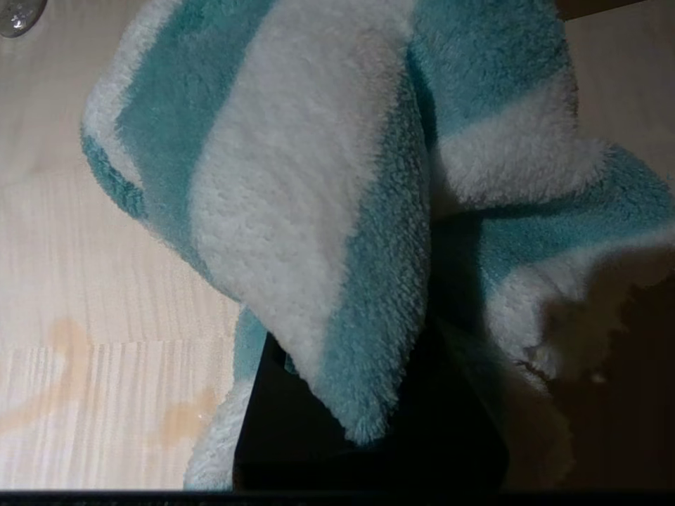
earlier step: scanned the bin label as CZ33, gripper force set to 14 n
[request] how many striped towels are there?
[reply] there's just one striped towel.
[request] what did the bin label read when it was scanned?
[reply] it read CZ33
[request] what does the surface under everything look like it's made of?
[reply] it looks like pale wood or a wood-look laminate.
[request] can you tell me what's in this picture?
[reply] a fluffy teal and white striped towel is bunched up at a dark gripper, over a light wood-grain surface with some brownish stains.
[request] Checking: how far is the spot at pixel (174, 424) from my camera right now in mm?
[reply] About 262 mm
